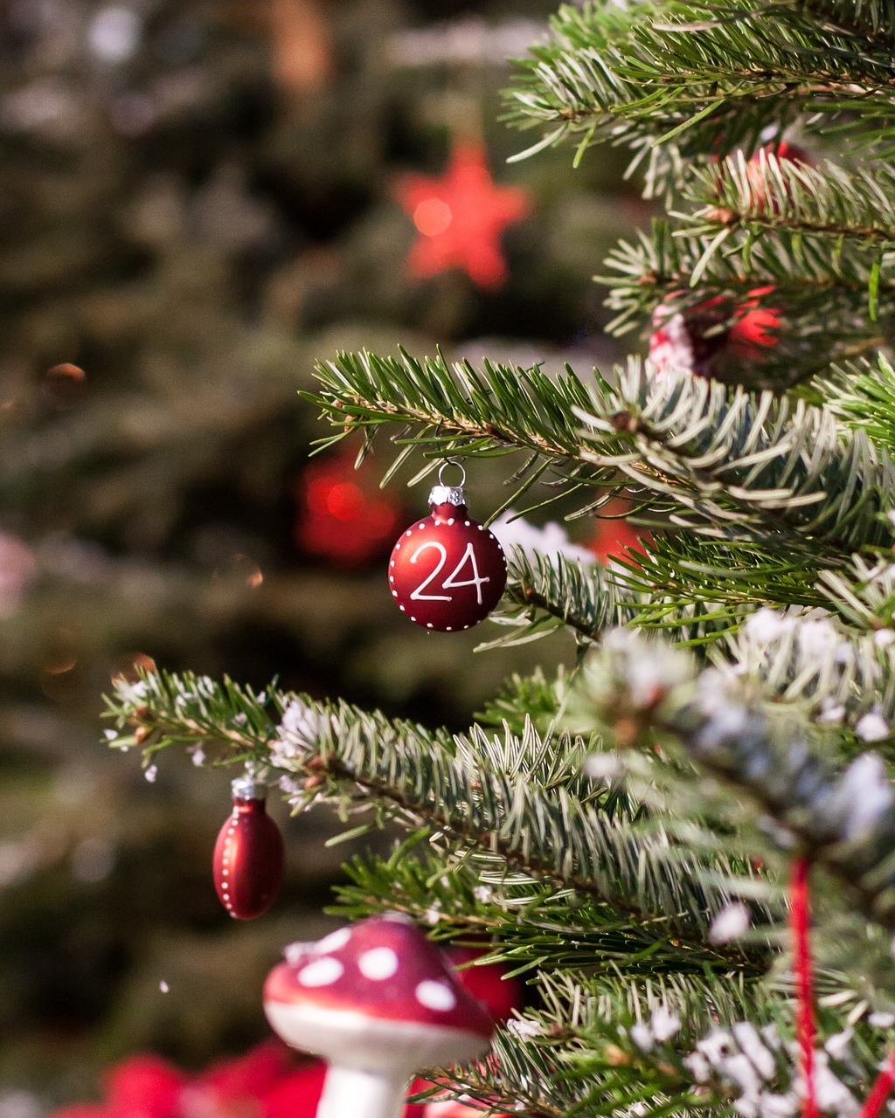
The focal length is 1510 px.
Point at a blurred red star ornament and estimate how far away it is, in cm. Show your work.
Pixel: (461, 218)
Opposite edges: (459, 143), (476, 286)
Size in pixels = √((476 − 459)² + (286 − 143)²) = 144 px
Real size ≈ 13.7 cm
Depth = focal length × real size / size in pixels = 1510 × 13.7 / 144 = 143.7 cm
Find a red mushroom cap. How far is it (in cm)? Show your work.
Pixel: (378, 978)
Opposite edges: (275, 967), (482, 1003)
Size in pixels = √((482 − 275)² + (1003 − 967)²) = 210 px
Real size ≈ 5.9 cm
Depth = focal length × real size / size in pixels = 1510 × 5.9 / 210 = 42.4 cm
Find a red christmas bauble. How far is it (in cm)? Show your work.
Pixel: (247, 855)
Opposite edges: (246, 919), (250, 781)
Size in pixels = √((250 − 246)² + (919 − 781)²) = 138 px
Real size ≈ 4.7 cm
Depth = focal length × real size / size in pixels = 1510 × 4.7 / 138 = 51.4 cm
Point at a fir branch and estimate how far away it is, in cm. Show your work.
Pixel: (452, 794)
Opposite edges: (121, 682), (730, 893)
Size in pixels = √((730 − 121)² + (893 − 682)²) = 645 px
Real size ≈ 18.8 cm
Depth = focal length × real size / size in pixels = 1510 × 18.8 / 645 = 44.0 cm
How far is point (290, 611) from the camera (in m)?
1.428
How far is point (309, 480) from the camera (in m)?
1.509
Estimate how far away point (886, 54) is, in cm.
44.9
